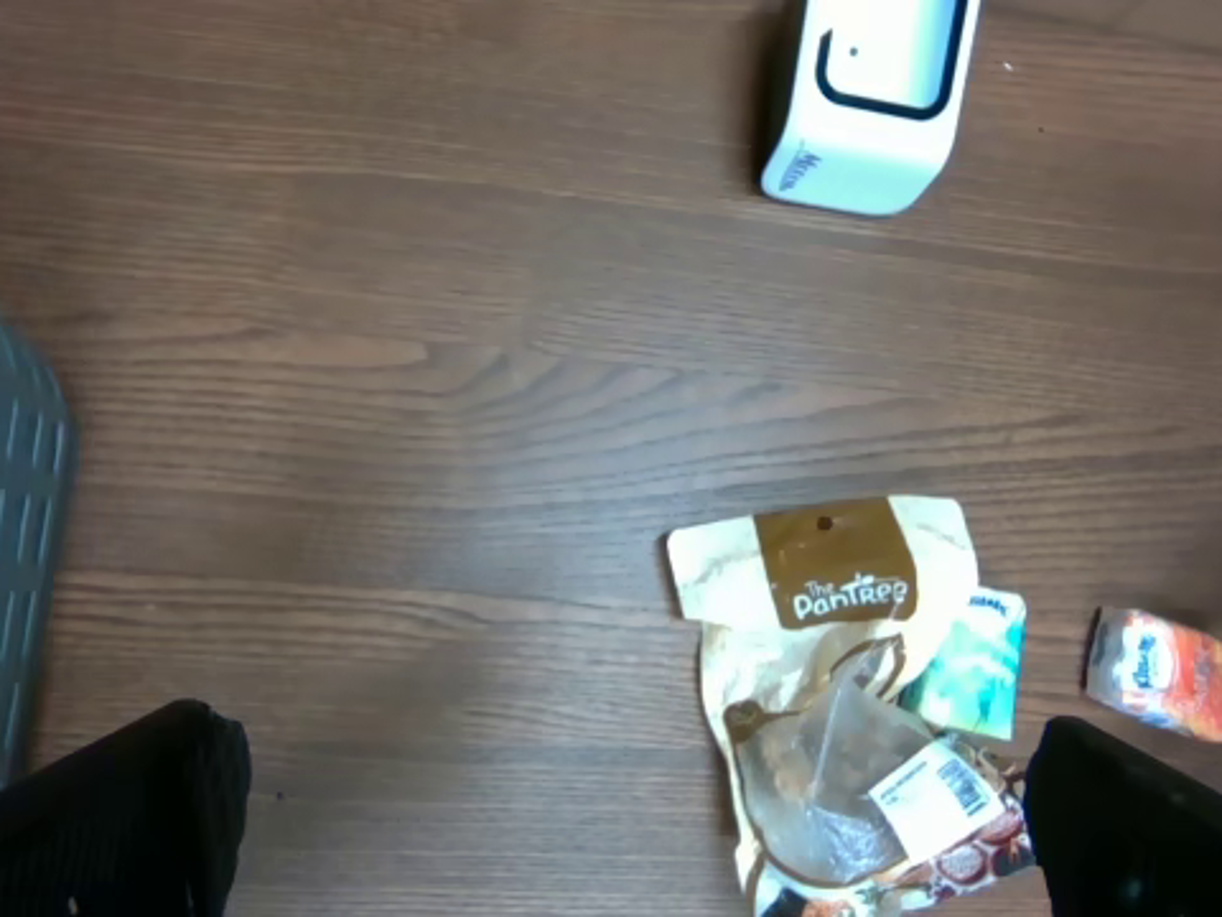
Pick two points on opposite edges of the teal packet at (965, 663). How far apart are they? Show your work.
Physical span ≈ 7.2 cm
Endpoints: (953, 727), (980, 590)
Apparent span = √((980 - 953)² + (727 - 590)²) = 140 px
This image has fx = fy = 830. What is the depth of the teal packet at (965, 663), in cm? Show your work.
Depth = focal length × physical span / apparent span = 830 × 7.2 / 140 = 42.7 cm
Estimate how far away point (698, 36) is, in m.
0.474
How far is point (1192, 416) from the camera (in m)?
0.498
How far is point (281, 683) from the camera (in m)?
0.385
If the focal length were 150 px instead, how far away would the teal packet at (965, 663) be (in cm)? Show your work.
Depth = focal length × physical span / apparent span = 150 × 7.2 / 140 = 7.7 cm
